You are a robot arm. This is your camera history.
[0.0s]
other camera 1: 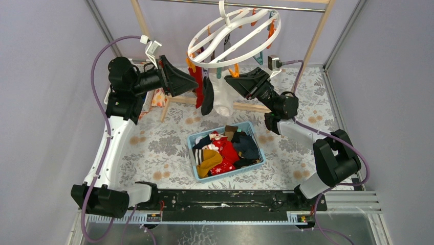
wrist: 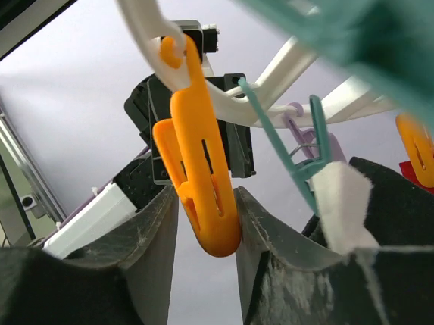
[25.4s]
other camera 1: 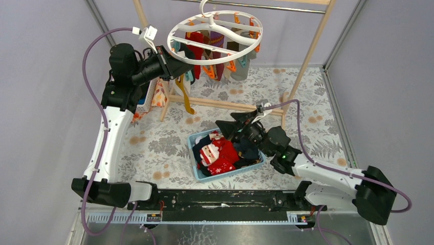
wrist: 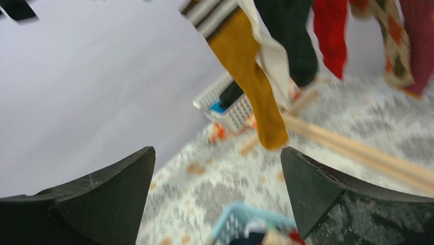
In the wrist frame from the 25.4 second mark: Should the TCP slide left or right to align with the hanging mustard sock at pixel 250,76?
right
